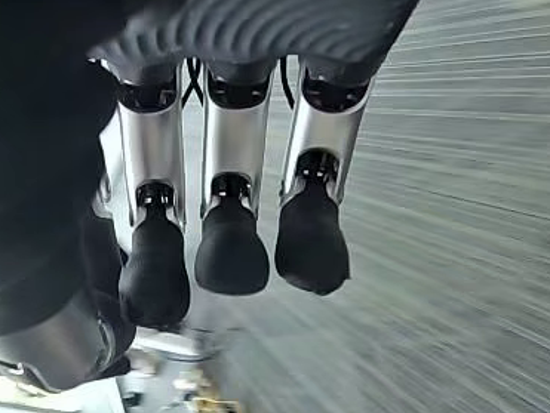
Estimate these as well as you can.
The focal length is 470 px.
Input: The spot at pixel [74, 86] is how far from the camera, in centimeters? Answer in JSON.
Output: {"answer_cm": 5.8}
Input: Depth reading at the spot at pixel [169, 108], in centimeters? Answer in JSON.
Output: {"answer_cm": 12.9}
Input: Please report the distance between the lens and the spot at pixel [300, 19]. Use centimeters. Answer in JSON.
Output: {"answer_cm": 7.5}
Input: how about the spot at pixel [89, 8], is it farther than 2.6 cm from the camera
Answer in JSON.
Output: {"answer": true}
